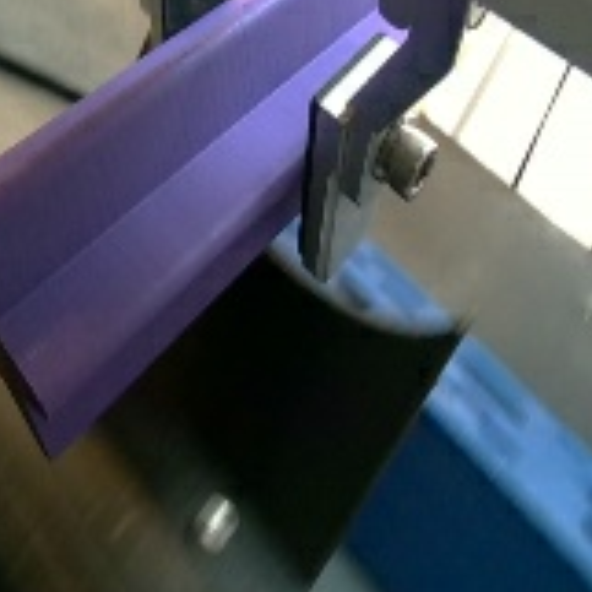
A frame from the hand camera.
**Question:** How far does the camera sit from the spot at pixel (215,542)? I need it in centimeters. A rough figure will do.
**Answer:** Close to 14 centimeters.

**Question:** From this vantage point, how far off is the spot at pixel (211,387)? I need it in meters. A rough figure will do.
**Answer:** The depth is 0.17 meters.

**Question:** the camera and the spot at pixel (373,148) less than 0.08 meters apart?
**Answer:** no

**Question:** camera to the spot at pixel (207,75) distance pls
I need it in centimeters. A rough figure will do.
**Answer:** That's 11 centimeters.

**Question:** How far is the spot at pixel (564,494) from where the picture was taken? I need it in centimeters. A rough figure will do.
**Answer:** Estimated at 22 centimeters.

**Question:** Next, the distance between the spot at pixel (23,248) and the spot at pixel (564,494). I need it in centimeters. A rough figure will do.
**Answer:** 20 centimeters

